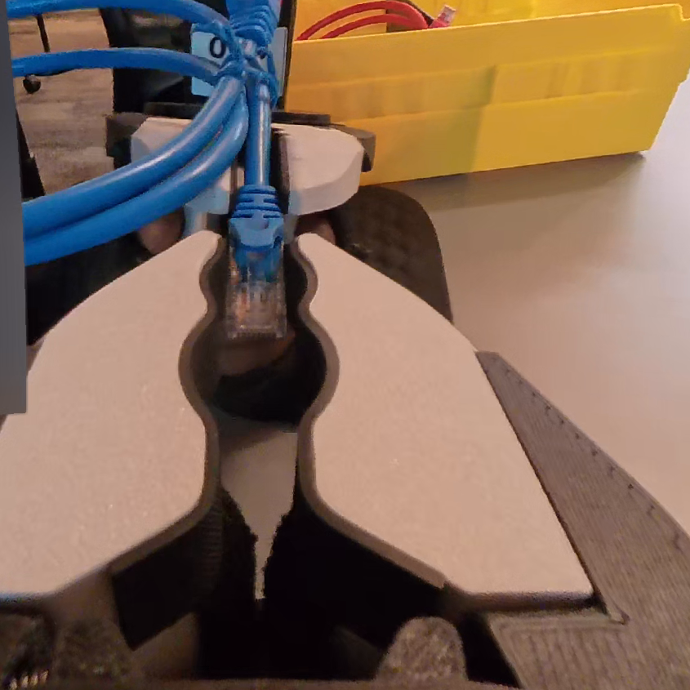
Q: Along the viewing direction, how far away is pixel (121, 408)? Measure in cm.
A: Somewhere near 8.2cm.
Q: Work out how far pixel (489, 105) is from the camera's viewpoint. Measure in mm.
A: 414mm or so.
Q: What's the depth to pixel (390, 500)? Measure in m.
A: 0.076m from the camera.
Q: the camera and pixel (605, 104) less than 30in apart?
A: Yes.
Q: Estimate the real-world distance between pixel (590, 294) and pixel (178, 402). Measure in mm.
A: I'd say 315mm.
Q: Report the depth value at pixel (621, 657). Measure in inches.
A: It's 2.6in away.
